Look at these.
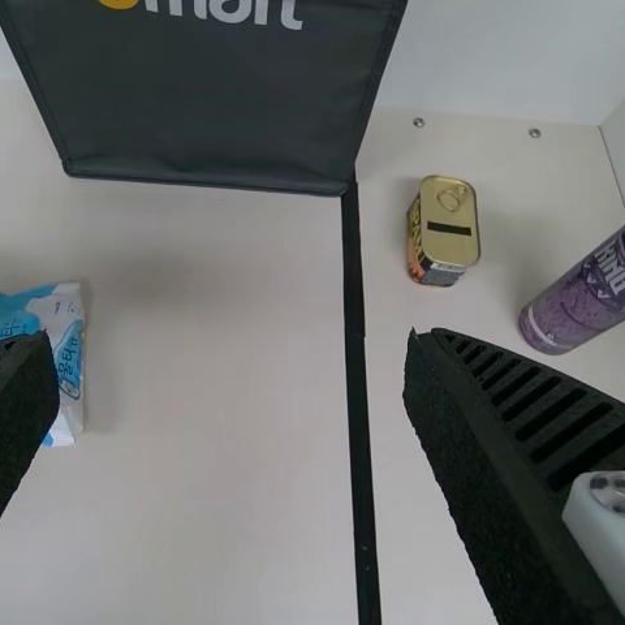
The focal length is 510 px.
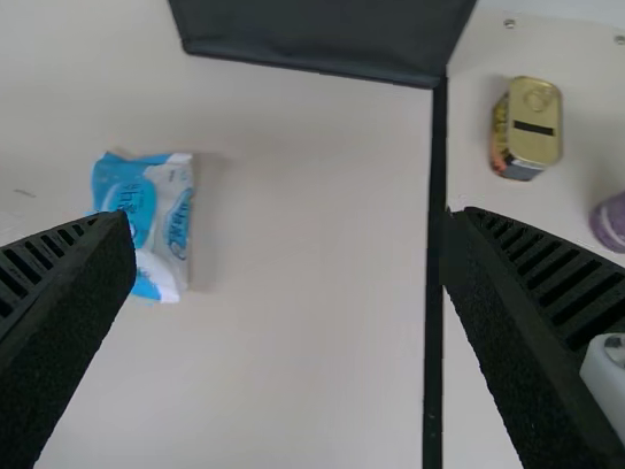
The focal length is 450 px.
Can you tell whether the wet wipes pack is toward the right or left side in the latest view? left
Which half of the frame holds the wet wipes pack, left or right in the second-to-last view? left
